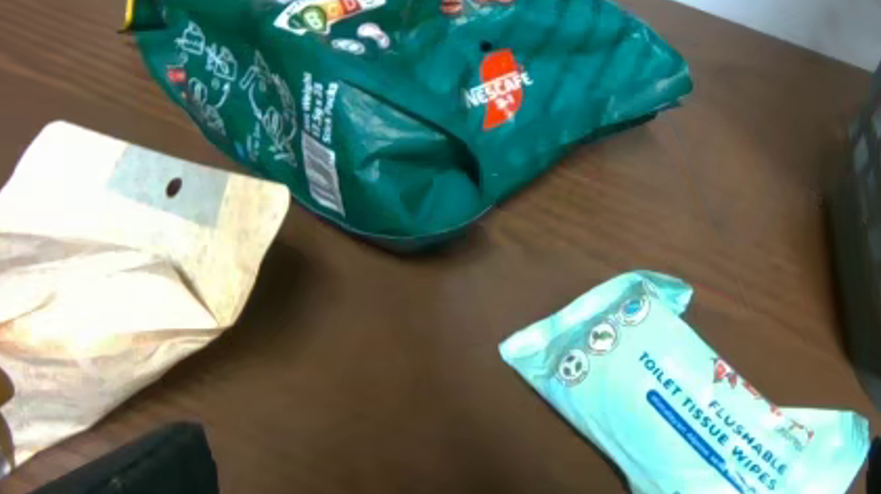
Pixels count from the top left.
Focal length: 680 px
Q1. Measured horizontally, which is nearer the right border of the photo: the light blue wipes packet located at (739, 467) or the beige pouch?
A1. the light blue wipes packet

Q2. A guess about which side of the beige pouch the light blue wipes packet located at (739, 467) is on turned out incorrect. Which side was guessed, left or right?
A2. left

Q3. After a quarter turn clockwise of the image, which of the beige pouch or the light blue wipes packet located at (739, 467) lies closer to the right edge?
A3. the beige pouch

